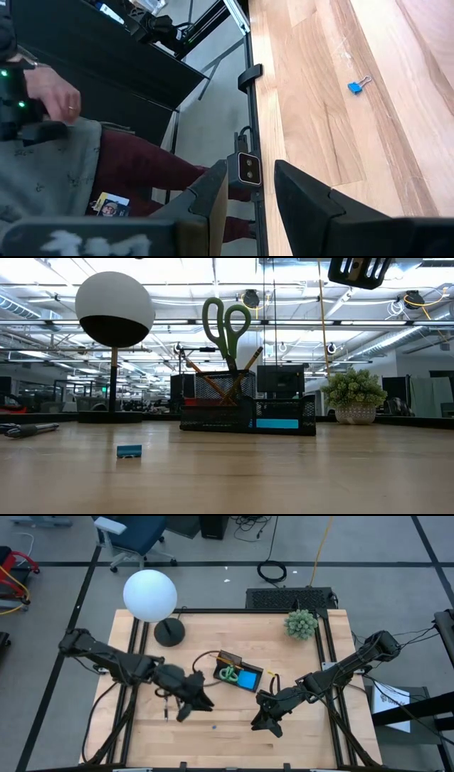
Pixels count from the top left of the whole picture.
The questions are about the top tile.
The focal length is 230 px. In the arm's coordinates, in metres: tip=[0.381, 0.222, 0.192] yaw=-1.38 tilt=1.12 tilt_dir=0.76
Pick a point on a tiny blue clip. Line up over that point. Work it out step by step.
Tiny blue clip: at (358, 84)
Where the gripper would land: (385, 212)
Gap right in the image ≈ 0.015 m, after correcting for the viewing angle (in raw pixels, the point is left of the landing spot)
Gap up in the image ≈ 0.148 m
Image right, in the arm's axes = (cos(yaw), sin(yaw)) = (cos(-1.38), sin(-1.38)) = (0.190, -0.982)
Image up, in the arm's axes = (-sin(yaw), cos(yaw)) = (0.982, 0.190)
Move = gap right × image right + gap up × image up = 0.015 × (0.190, -0.982) + 0.148 × (0.982, 0.190) = (0.148, 0.013) m
Target = tip + move = (0.381, 0.222) + (0.148, 0.013) = (0.529, 0.235) m
Distance to move = √(0.148² + 0.013²) = 0.149 m
Lined up before moving (within 0.02 m)? 0.149 ≥ 0.02, so no
